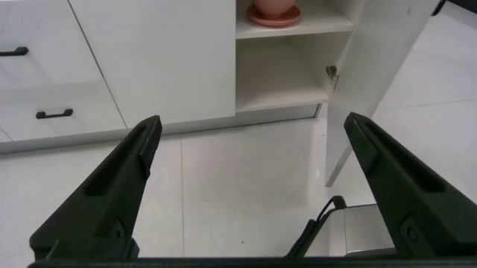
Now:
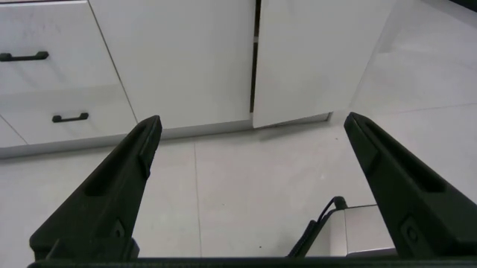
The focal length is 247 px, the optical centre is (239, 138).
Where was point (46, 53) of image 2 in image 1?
[26, 49]
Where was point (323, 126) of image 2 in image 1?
[311, 122]
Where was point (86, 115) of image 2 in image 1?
[70, 111]
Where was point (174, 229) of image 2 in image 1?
[158, 225]
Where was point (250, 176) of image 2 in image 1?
[235, 173]
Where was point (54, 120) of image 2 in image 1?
[37, 117]
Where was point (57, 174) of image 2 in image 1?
[43, 171]
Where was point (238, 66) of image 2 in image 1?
[222, 63]
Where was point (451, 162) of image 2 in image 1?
[437, 159]
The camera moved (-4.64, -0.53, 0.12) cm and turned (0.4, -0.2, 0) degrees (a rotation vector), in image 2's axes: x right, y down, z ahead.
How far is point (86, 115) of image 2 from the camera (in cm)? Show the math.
Match in image 1: (70, 111)
Lens distortion: small
Without the rotation = (70, 111) rotated by (-0.4, 0.2, 0) degrees = (71, 113)
Shift in x = 71 − 86 = -15 px
Pixels from centre = 71 − 239 = -168 px
Depth = (focal length × move right − pixels from centre × move ahead) / shift = (247 × (-4.64) − (-168) × 0.12) / (-15) = (-1146.08 − (-20.16)) / (-15) = -1125.92 / (-15) = 75.1 cm
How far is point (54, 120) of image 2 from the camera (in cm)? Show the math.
Match in image 1: (37, 117)
Lens distortion: small
Without the rotation = (37, 117) rotated by (-0.4, 0.2, 0) degrees = (39, 119)
Shift in x = 39 − 54 = -15 px
Pixels from centre = 39 − 239 = -200 px
Depth = (focal length × move right − pixels from centre × move ahead) / shift = (247 × (-4.64) − (-200) × 0.12) / (-15) = (-1146.08 − (-24)) / (-15) = -1122.08 / (-15) = 74.8 cm
